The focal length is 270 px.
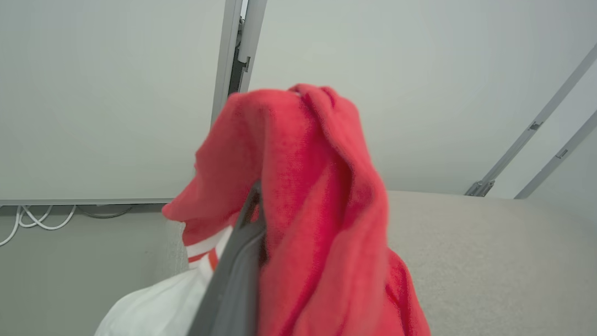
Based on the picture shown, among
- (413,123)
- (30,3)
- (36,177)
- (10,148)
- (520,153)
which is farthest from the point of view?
(520,153)

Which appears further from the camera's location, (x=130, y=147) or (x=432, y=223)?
(x=130, y=147)

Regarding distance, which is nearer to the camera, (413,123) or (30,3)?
(30,3)

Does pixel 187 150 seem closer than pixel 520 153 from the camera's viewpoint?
Yes

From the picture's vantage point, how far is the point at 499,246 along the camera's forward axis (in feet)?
1.675

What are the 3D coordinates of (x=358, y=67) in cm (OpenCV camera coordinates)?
(14.3, -24.6, 67.0)

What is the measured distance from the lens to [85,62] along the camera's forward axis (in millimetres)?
471

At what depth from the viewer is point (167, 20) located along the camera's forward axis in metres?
0.482

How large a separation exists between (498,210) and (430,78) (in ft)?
1.223

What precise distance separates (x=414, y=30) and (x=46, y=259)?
1.039 meters

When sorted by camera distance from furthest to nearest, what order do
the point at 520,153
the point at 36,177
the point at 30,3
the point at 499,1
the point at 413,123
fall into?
the point at 520,153 > the point at 413,123 > the point at 499,1 > the point at 36,177 > the point at 30,3

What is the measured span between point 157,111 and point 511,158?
127.6 centimetres

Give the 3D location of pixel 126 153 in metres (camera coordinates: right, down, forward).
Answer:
(-0.417, -0.036, 0.611)

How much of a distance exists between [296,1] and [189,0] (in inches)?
8.12

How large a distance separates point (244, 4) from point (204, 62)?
0.453 ft

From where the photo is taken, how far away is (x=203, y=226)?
0.146 m

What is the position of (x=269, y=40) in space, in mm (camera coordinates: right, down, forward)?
(-62, -271, 569)

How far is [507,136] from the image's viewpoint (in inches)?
40.47

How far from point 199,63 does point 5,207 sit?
0.681 m

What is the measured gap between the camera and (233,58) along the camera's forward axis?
0.571m

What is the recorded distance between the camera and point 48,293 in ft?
1.702

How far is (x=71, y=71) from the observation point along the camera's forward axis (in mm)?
471

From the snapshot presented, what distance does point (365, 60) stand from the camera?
0.665m
